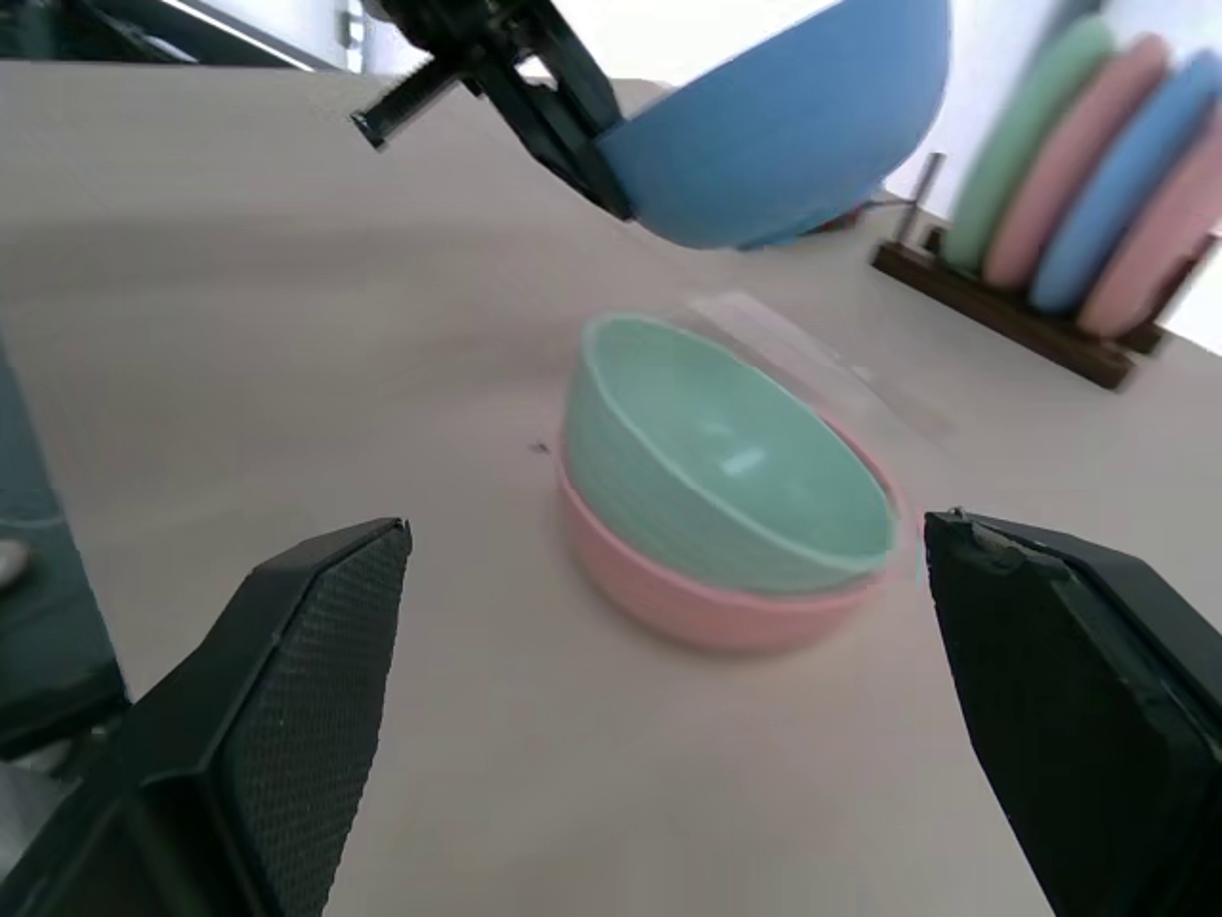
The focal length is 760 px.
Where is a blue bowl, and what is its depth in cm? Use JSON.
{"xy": [783, 138], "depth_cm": 25.4}
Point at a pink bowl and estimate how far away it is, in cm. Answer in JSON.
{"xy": [694, 612], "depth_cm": 25.3}
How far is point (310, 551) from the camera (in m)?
0.082
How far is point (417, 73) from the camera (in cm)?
30.3
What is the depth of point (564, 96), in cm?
29.0
